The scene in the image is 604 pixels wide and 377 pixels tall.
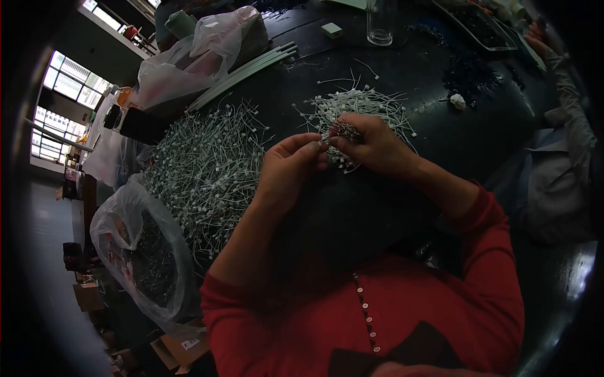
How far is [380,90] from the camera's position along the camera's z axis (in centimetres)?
32.2

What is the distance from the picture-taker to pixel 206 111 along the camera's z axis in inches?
15.92

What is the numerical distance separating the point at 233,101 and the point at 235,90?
3.7 cm

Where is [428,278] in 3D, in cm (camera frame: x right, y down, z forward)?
(19.1, 13.9, 24.3)

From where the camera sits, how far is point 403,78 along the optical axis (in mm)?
319

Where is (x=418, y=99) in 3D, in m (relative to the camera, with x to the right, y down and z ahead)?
(0.218, -0.184, 0.307)

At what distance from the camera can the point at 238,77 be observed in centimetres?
39.9

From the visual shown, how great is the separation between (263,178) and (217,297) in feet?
0.695

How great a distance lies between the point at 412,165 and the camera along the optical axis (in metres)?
0.216

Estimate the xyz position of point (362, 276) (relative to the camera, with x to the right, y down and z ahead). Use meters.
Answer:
(0.089, 0.142, 0.292)

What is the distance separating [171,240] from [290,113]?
14.06 inches

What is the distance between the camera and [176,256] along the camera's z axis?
1.006 ft

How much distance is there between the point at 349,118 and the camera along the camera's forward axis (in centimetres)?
22.9

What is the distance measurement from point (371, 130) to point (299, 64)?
28.6cm

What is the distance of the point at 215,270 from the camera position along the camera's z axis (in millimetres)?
270

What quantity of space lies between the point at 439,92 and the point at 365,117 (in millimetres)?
257

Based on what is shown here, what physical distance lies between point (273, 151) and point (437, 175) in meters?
0.233

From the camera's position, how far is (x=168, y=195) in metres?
0.367
